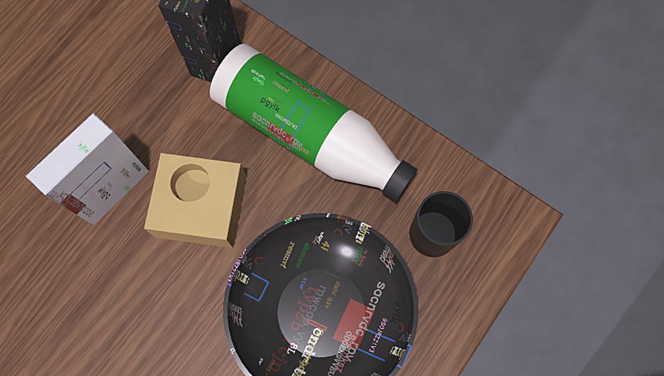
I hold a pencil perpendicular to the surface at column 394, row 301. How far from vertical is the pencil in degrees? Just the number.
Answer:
38
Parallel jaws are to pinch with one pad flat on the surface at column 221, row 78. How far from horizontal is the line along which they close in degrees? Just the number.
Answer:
56
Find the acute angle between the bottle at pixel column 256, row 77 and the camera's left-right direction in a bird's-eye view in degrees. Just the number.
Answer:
34
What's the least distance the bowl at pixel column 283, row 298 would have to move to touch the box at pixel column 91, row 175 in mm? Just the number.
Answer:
109
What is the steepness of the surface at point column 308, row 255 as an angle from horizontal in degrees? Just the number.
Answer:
26
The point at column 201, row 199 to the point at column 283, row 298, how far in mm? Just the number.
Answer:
97
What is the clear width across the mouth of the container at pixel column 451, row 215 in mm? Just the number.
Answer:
36
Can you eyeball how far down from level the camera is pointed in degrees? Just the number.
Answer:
74
